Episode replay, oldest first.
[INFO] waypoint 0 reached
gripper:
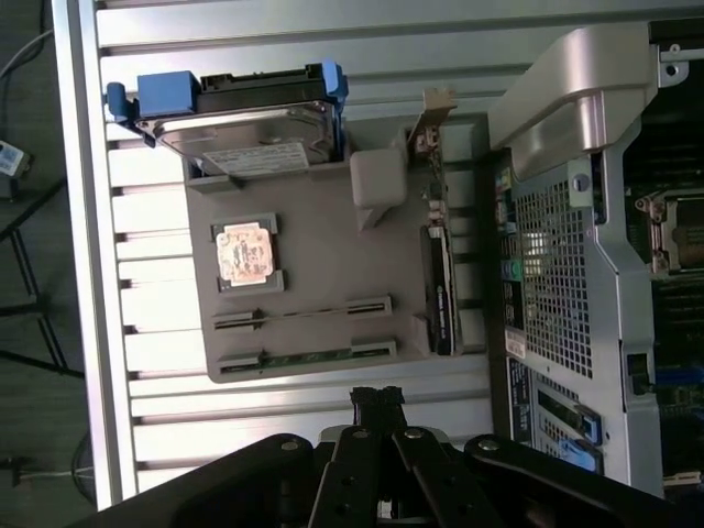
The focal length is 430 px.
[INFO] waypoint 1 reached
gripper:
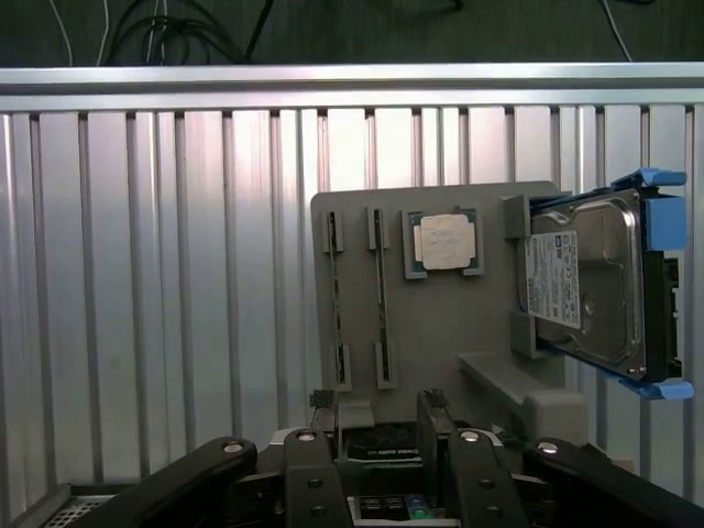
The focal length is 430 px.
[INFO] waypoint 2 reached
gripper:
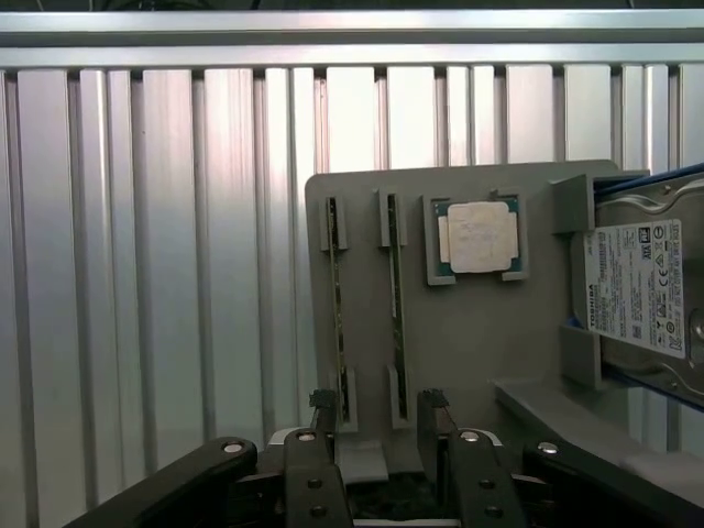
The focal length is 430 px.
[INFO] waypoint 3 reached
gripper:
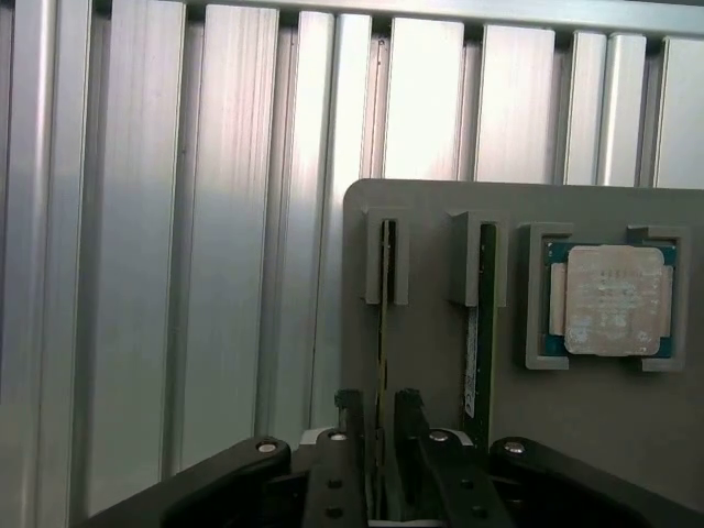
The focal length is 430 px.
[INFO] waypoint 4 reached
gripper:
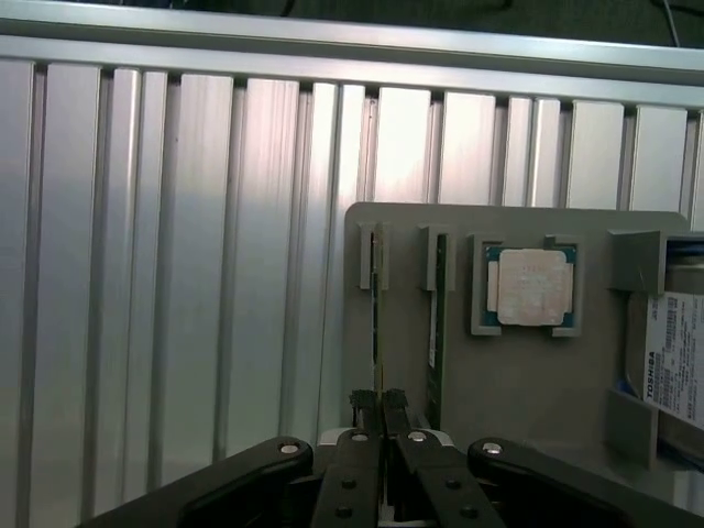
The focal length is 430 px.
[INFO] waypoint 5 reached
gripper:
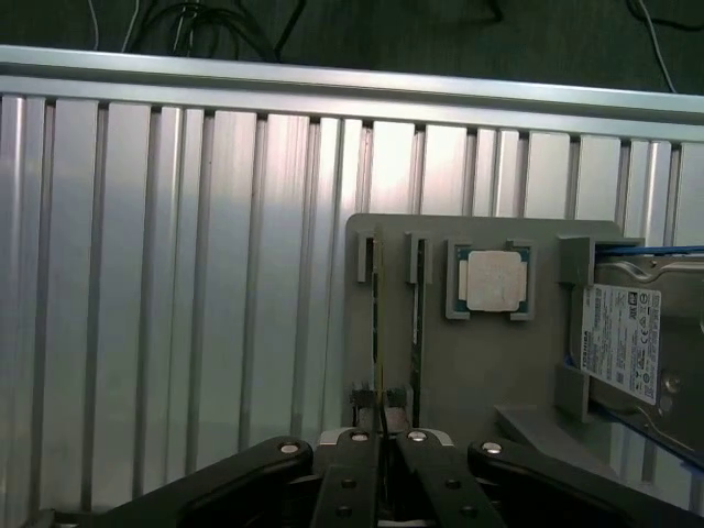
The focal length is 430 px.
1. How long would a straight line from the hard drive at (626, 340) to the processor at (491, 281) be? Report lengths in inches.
3.6
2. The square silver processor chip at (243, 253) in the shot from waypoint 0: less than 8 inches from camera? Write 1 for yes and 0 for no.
0
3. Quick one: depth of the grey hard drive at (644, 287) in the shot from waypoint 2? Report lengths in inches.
8.3
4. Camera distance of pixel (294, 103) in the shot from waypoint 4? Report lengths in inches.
10.3
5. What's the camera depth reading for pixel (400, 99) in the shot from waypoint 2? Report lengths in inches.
11.3
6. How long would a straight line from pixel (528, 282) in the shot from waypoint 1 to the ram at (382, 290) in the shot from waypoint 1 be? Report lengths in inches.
4.5
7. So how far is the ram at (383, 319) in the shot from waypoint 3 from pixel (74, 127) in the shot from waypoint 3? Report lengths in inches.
6.2
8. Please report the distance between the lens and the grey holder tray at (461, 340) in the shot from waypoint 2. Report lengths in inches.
11.1
